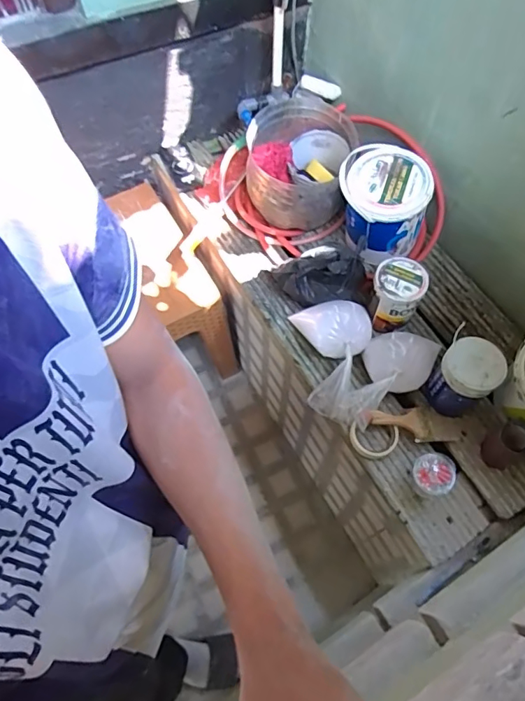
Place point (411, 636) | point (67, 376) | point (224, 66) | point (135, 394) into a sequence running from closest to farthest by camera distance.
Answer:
1. point (67, 376)
2. point (135, 394)
3. point (411, 636)
4. point (224, 66)

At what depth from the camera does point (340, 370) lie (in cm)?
102.9

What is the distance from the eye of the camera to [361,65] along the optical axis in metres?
1.226

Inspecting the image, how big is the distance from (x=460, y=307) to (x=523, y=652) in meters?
0.874

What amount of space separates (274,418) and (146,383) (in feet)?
3.925

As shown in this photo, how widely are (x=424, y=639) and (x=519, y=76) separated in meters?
1.008

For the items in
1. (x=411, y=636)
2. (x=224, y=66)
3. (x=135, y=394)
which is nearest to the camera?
(x=135, y=394)

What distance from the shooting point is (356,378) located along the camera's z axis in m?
1.090

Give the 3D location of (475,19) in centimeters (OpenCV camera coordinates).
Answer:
(42.5, -66.2, 96.0)

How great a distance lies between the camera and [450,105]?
1106 millimetres

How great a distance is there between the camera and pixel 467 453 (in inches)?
39.52

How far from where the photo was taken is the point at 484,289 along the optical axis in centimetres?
113.5

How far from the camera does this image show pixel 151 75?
1.132 m

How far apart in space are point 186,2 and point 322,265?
0.616 meters

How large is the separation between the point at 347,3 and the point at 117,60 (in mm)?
565

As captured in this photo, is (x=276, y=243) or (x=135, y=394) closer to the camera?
(x=135, y=394)

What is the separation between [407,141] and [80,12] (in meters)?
0.725

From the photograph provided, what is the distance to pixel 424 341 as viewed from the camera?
3.393ft

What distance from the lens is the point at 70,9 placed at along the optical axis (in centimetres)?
95.8

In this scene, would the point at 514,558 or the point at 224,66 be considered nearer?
the point at 514,558

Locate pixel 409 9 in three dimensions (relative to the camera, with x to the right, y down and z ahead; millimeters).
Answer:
(325, -754, 1065)

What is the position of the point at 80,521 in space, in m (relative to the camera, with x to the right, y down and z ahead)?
(-0.143, 0.134, 0.396)
